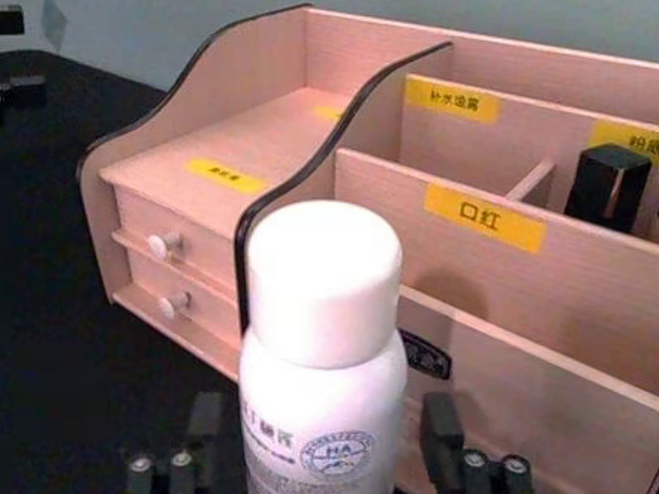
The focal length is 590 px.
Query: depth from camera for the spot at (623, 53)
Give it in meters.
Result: 0.360m
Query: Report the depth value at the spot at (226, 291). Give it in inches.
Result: 10.9in
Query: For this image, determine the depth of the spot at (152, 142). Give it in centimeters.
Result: 32.0cm
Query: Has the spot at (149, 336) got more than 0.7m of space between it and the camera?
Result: no
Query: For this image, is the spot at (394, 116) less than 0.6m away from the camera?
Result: yes
